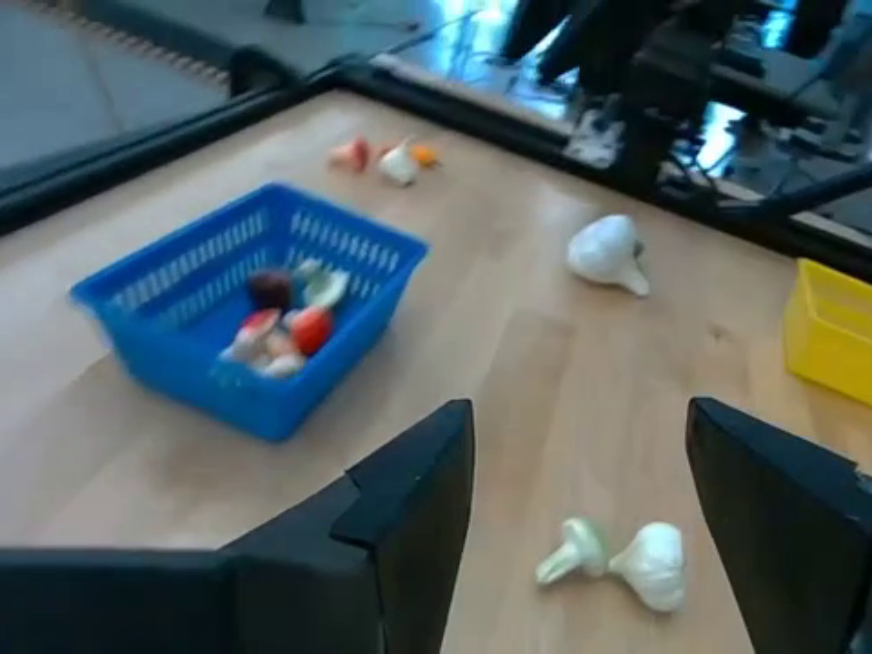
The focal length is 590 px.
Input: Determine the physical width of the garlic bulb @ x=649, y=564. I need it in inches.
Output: Around 1.2 inches, I'd say.
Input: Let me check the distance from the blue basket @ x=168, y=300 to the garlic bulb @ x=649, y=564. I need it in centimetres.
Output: They're about 27.9 centimetres apart.
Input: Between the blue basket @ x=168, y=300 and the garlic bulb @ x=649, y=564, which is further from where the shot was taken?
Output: The blue basket is farther.
